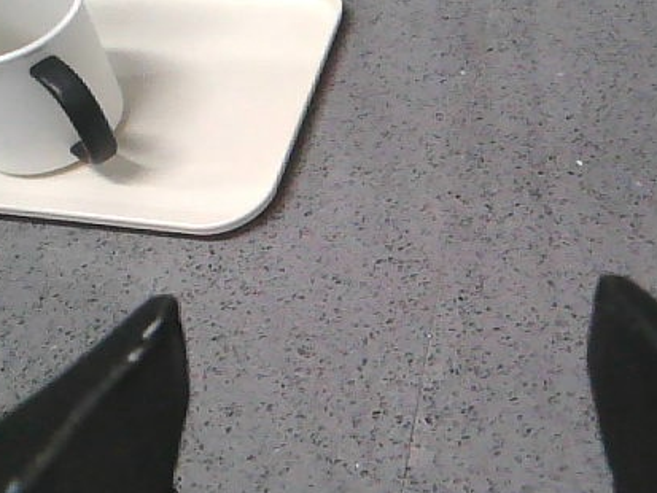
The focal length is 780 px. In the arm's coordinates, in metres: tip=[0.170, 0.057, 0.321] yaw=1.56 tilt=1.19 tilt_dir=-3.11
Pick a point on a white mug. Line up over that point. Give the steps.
White mug: pixel (8, 18)
Going straight down, the gripper lands: below the image
Error right in the image ~ -0.236 m
Error up in the image ~ 0.315 m
Image right, in the arm's axes = (cos(yaw), sin(yaw)) = (cos(1.56), sin(1.56)) = (0.011, 1.000)
Image up, in the arm's axes = (-sin(yaw), cos(yaw)) = (-1.000, 0.011)
Move = error right * image right + error up * image up = -0.236 * (0.011, 1.000) + 0.315 * (-1.000, 0.011) = (-0.318, -0.233) m
Goal = tip + move = (0.170, 0.057) + (-0.318, -0.233) = (-0.148, -0.176) m
Distance to move = sqrt((-0.318)**2 + (-0.233)**2) = 0.394 m
Lined up already (within 0.02 m)? 0.394 >= 0.02, so no
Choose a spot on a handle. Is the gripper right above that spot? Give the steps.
Handle: pixel (96, 145)
Going straight down, the gripper lands: below the image
Error right in the image ~ -0.172 m
Error up in the image ~ 0.228 m
Image right, in the arm's axes = (cos(yaw), sin(yaw)) = (cos(1.56), sin(1.56)) = (0.011, 1.000)
Image up, in the arm's axes = (-sin(yaw), cos(yaw)) = (-1.000, 0.011)
Move = error right * image right + error up * image up = -0.172 * (0.011, 1.000) + 0.228 * (-1.000, 0.011) = (-0.230, -0.169) m
Goal = tip + move = (0.170, 0.057) + (-0.230, -0.169) = (-0.060, -0.112) m
Distance to move = sqrt((-0.230)**2 + (-0.169)**2) = 0.285 m
Lined up (within 0.02 m)? 0.285 >= 0.02, so no
